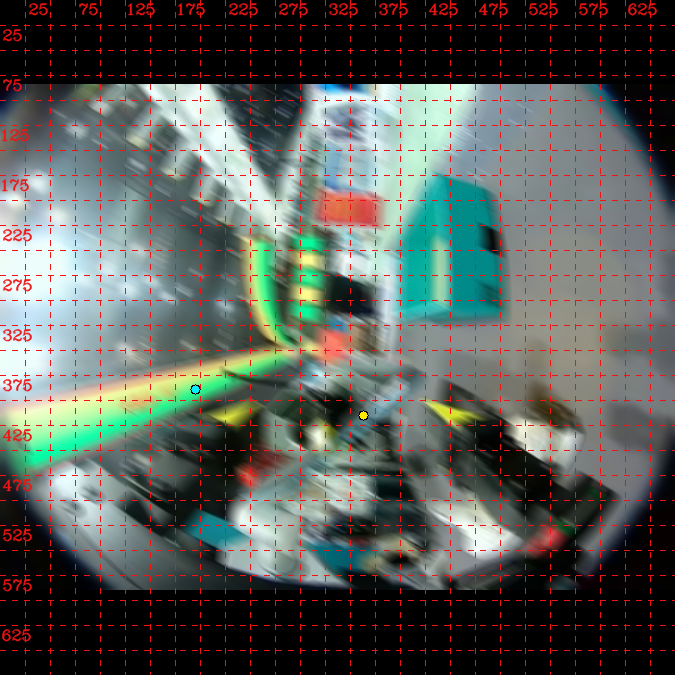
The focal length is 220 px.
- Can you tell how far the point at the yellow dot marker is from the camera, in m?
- The point at the yellow dot marker sits about 0.21 m away.
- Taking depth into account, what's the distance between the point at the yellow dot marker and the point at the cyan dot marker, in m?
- 7.11 m or so.
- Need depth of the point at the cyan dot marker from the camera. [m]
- 5.48 m.
